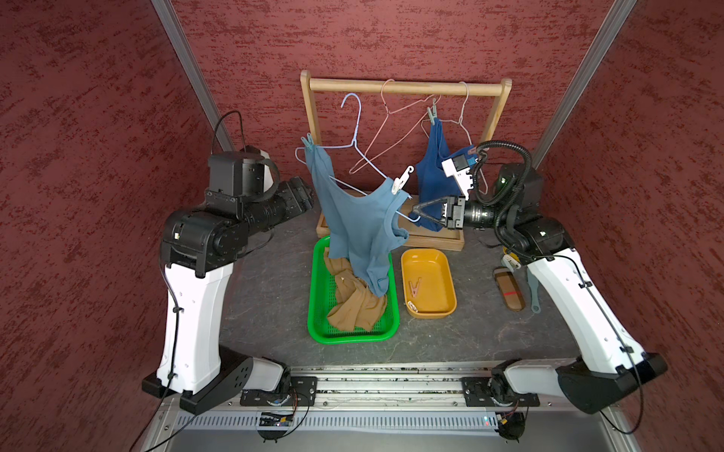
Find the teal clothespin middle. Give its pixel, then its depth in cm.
(433, 116), 86.6 cm
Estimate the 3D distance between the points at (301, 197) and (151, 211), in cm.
46.7
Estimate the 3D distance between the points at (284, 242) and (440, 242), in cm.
60.6
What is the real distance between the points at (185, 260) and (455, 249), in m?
0.884
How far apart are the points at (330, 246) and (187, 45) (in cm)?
73.3
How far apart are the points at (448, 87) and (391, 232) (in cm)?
40.3
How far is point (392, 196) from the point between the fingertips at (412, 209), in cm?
5.6
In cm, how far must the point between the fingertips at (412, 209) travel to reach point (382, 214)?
8.7
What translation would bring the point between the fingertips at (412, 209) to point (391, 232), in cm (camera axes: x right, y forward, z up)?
-3.6, 10.4, -5.3
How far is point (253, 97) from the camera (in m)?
0.913
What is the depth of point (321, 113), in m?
0.948
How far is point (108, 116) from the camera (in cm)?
58.5
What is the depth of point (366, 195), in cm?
65.2
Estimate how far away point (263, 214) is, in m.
0.427
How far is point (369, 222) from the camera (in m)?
0.704
